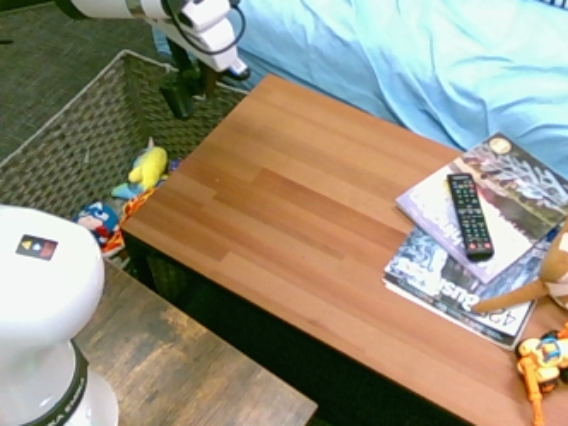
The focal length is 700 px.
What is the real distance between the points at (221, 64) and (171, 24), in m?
0.117
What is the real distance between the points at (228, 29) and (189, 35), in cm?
8.0
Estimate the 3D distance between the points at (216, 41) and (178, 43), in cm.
14.4
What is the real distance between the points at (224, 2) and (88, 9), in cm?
19.6
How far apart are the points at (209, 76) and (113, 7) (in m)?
0.250
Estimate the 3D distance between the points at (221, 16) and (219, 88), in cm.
18.6
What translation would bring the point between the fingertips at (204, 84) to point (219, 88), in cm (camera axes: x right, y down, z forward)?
2.8, 0.7, -2.1
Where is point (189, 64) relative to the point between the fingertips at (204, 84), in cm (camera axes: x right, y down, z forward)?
-2.3, -3.3, -1.4
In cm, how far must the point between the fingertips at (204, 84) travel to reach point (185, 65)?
4.4
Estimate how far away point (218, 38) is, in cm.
99.5
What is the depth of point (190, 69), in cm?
116.3
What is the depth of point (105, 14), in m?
0.891
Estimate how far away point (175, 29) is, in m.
1.076
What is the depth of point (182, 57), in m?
1.140
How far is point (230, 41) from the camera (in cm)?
101.1
